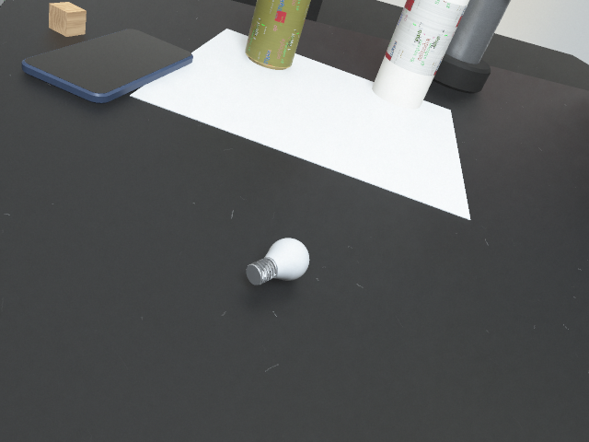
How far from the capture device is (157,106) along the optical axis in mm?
402

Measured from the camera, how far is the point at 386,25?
412.8 cm

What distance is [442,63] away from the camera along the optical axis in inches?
26.63

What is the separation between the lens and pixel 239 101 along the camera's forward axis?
0.453m

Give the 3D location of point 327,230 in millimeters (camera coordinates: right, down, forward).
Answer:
(21, 6, 332)

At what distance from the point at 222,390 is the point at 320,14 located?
3906 mm

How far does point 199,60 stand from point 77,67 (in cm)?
13.7

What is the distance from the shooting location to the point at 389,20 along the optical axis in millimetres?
4319

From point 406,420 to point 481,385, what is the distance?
0.056m

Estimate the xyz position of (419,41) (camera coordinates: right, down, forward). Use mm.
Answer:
(129, -185, 527)

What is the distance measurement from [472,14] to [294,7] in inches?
10.96

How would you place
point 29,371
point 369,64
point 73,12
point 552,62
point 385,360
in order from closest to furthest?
point 29,371 → point 385,360 → point 73,12 → point 369,64 → point 552,62

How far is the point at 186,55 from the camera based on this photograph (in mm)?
481

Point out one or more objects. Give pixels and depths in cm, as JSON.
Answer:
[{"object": "phone", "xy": [108, 64], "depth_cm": 41.5}]

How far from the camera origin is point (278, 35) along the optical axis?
51.9 centimetres

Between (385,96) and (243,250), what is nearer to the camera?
(243,250)

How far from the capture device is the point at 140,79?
412mm

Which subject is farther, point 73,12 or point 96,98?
point 73,12
